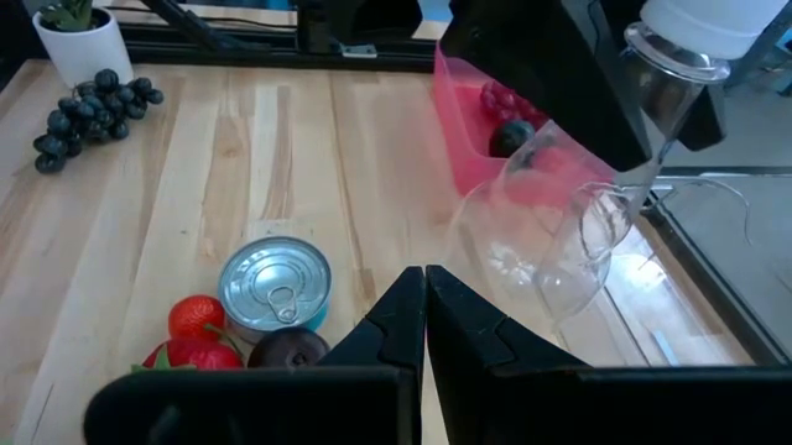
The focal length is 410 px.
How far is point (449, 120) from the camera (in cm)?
48.5
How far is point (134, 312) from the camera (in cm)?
31.3
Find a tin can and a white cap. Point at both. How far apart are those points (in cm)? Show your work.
Tin can: pixel (276, 282), depth ≈ 31.6 cm
White cap: pixel (713, 26), depth ≈ 11.3 cm
Offset across the image ≈ 21.1 cm
Depth offset = 31.6 - 11.3 = 20.3 cm
Distance = √(offset across the image² + depth offset²) = √(21.1² + 20.3²) = 29.3 cm
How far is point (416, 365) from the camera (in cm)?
6.1
